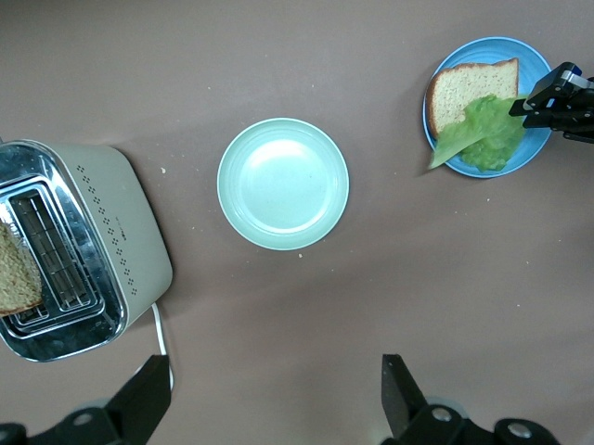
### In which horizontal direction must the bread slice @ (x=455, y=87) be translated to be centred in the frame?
Left

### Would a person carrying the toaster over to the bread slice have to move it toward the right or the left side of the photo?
Right

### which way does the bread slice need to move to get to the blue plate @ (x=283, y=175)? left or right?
Left

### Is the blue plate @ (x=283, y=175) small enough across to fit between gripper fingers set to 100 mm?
No

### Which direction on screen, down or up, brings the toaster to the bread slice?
Up

